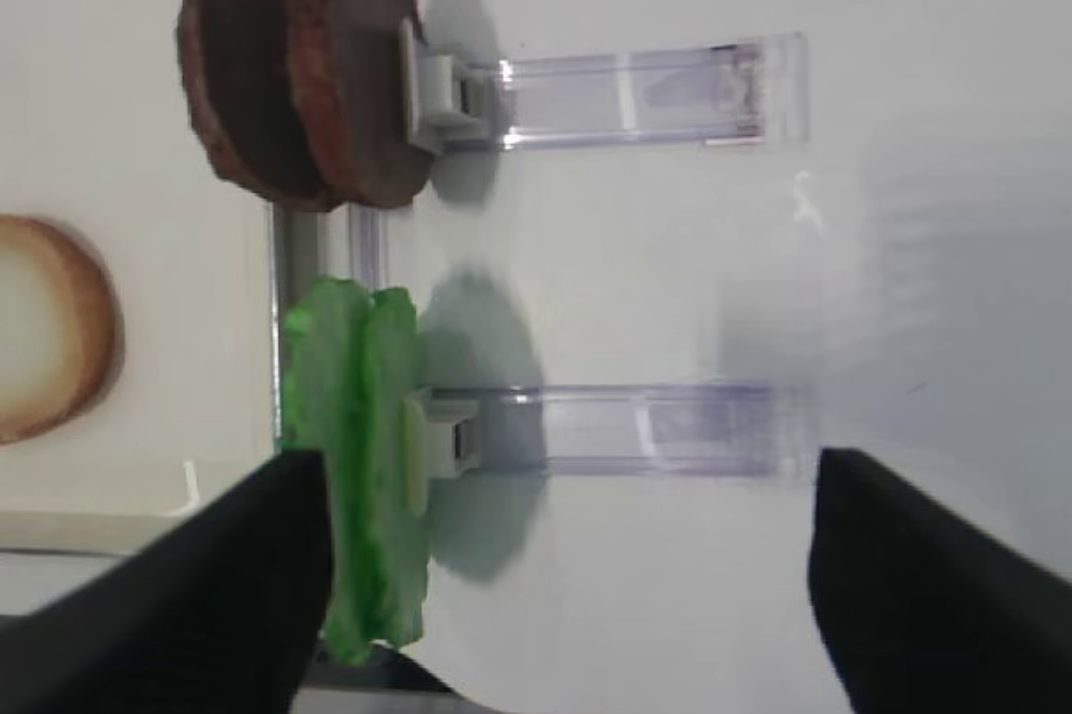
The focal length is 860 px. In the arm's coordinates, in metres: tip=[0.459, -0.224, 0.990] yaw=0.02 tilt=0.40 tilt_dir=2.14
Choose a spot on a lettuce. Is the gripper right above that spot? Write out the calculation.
Lettuce: at (364, 463)
Where the gripper would land: (686, 374)
Error right in the picture ≈ -0.082 m
Error up in the picture ≈ -0.018 m
Picture right, in the arm's axes = (cos(yaw), sin(yaw)) = (cos(0.02), sin(0.02)) = (1.000, 0.020)
Picture up, in the arm's axes = (-sin(yaw), cos(yaw)) = (-0.020, 1.000)
Move = error right × picture right + error up × picture up = -0.082 × (1.000, 0.020) + (-0.018) × (-0.020, 1.000) = (-0.082, -0.020) m
Goal = tip + move = (0.459, -0.224) + (-0.082, -0.020) = (0.377, -0.244) m
Distance to move = √((-0.082)² + (-0.020)²) = 0.084 m
Lined up (within 0.02 m)? 0.084 ≥ 0.02, so no
